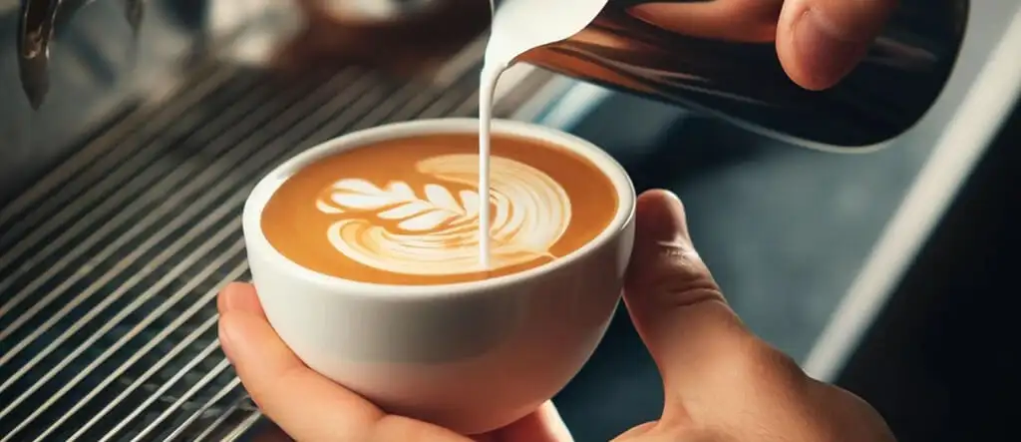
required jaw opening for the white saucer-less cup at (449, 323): 0.09 m.
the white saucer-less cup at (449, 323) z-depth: 0.41 m.
